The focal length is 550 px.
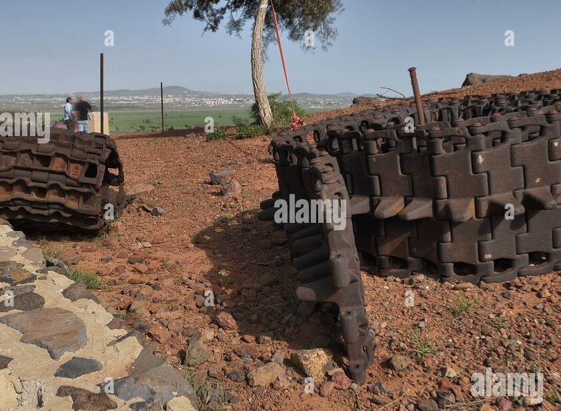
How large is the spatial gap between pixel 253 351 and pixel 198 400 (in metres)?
0.81

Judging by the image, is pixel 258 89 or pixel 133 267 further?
pixel 258 89

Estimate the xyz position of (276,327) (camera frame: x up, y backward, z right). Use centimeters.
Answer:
(-93, -414, -3)

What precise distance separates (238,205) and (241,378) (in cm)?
477

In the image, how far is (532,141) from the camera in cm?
423

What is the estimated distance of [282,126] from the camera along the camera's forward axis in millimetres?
14970

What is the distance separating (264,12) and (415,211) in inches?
529

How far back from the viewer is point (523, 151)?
423 cm

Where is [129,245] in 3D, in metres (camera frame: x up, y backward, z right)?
(-0.49, -6.76, -1.83)

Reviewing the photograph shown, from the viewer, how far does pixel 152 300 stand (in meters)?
4.82

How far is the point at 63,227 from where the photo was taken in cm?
684

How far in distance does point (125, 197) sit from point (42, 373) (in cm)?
548

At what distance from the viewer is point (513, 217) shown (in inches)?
168

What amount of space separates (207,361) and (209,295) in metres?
1.16

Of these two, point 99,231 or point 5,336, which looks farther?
point 99,231

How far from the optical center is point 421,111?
5596mm

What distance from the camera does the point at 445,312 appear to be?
4021 mm

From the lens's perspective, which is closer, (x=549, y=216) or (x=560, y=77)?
(x=549, y=216)

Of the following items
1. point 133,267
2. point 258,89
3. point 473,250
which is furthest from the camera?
point 258,89

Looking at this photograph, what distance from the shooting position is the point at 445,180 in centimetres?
423

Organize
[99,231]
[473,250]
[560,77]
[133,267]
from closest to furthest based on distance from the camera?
1. [473,250]
2. [133,267]
3. [99,231]
4. [560,77]

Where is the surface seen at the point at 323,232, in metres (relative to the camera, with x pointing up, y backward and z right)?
(-0.18, -3.63, 0.29)

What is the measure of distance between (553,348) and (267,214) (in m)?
3.11
